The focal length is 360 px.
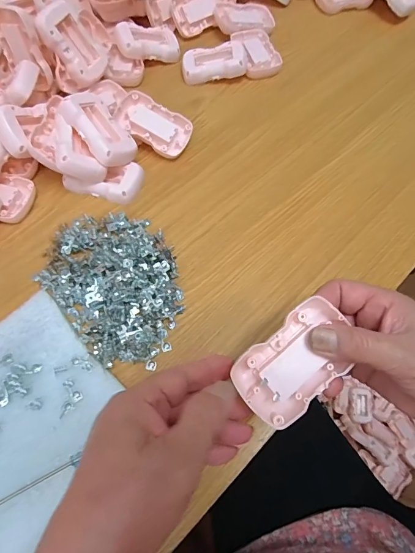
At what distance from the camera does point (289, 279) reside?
36.9 cm

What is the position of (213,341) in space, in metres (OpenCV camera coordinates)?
(0.006, 0.062, 0.342)

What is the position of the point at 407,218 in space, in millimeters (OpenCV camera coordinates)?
(231, -68, 417)

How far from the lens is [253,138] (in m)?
0.453

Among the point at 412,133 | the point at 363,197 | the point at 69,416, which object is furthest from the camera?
the point at 412,133

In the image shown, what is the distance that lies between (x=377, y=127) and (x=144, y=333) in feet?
1.338

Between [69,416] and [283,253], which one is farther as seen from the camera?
[283,253]

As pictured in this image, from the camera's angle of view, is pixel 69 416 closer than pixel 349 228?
Yes

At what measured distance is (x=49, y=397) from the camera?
1.009 feet

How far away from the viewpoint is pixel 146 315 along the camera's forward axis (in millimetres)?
338

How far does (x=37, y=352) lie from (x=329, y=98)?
0.475 m

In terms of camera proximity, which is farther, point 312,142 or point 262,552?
point 312,142

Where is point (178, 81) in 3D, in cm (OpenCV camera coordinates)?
(-4.1, -27.4, 50.7)

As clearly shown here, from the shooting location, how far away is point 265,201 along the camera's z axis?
16.40 inches

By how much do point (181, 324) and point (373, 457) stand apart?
860mm

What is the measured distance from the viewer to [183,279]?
36.6cm

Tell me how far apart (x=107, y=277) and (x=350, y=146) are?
1.139 feet

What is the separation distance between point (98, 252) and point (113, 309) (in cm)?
6.6

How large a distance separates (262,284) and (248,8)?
46.1 cm

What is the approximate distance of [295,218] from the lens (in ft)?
1.336

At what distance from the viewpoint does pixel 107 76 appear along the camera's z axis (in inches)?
19.50

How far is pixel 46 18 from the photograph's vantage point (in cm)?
41.1

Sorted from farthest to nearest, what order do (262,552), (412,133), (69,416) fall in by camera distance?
1. (412,133)
2. (262,552)
3. (69,416)
